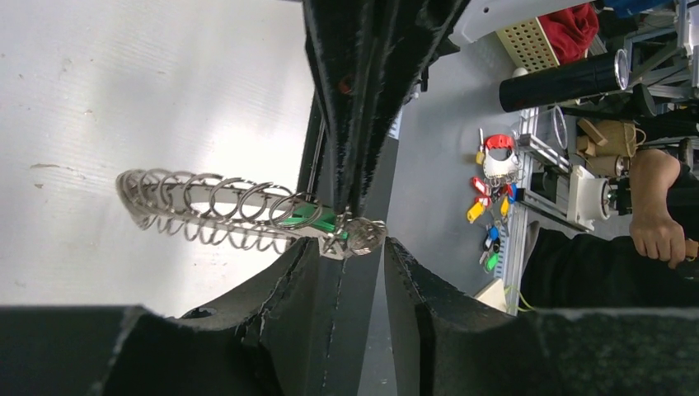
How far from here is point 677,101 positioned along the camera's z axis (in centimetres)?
310.7

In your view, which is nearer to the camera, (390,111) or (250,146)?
(390,111)

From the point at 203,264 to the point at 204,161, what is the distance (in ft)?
0.345

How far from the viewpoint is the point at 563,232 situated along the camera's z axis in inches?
41.66

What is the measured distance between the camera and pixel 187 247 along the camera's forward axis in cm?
35.5

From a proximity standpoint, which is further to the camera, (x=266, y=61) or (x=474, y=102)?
(x=474, y=102)

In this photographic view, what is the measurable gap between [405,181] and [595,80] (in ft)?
1.286

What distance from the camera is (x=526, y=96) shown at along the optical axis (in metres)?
0.715

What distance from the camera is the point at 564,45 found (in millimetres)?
777

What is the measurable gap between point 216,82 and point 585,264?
1022 millimetres

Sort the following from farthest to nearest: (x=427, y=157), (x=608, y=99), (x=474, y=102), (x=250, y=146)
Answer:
(x=608, y=99) > (x=474, y=102) > (x=427, y=157) > (x=250, y=146)

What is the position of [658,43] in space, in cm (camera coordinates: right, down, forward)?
(245.8, -127.4, 286.0)

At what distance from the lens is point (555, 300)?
0.949m

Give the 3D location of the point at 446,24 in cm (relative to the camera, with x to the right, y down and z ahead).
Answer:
(2.7, -5.2, 10.4)

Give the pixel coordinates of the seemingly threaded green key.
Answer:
(306,213)

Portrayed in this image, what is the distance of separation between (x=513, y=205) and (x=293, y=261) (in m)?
0.762

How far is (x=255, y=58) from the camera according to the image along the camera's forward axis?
400 mm

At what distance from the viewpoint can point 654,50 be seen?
2.970 meters
